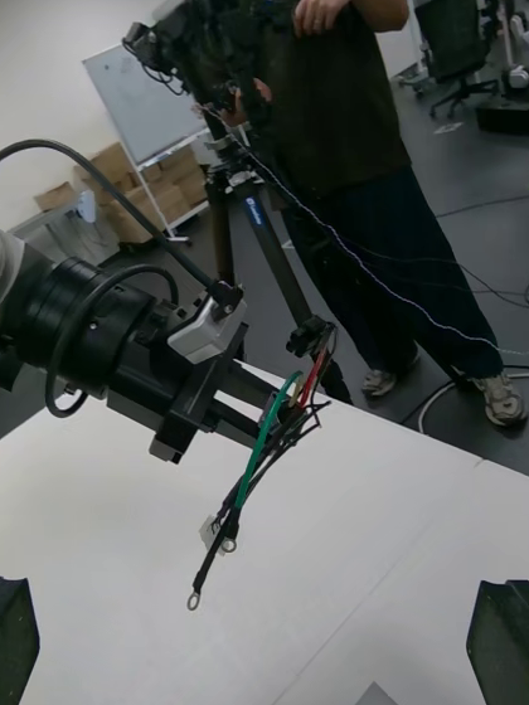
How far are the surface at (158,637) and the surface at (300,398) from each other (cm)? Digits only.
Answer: 33.3
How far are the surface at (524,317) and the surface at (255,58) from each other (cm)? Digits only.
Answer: 142.9
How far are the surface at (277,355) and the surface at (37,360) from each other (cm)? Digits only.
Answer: 204.7
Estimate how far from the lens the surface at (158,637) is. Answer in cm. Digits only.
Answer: 51.2
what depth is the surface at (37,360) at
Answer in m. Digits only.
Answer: 0.331
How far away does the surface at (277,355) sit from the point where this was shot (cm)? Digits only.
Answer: 236.6
